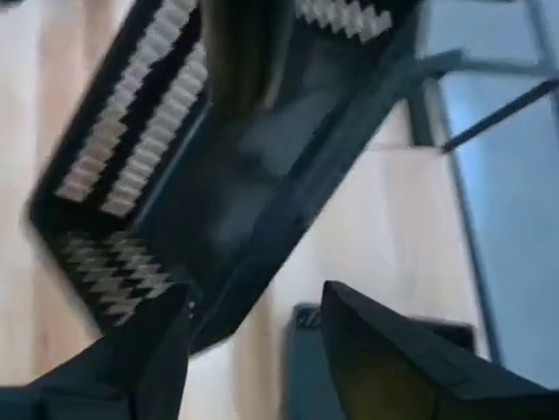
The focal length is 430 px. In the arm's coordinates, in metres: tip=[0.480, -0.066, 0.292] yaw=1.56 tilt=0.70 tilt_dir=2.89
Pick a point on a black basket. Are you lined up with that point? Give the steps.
Black basket: at (181, 196)
Where the gripper would land if lowered vertically: (226, 316)
Gap right in the picture ≈ -0.010 m
Gap up in the picture ≈ 0.065 m
Picture right, in the arm's axes = (cos(yaw), sin(yaw)) = (cos(1.56), sin(1.56)) = (0.011, 1.000)
Picture up, in the arm's axes = (-sin(yaw), cos(yaw)) = (-1.000, 0.011)
Move = gap right * picture right + gap up * picture up = -0.010 * (0.011, 1.000) + 0.065 * (-1.000, 0.011) = (-0.065, -0.009) m
Target = tip + move = (0.480, -0.066) + (-0.065, -0.009) = (0.415, -0.075) m
Distance to move = sqrt((-0.065)^2 + (-0.009)^2) = 0.066 m
Lined up (within 0.02 m)? 0.066 >= 0.02, so no
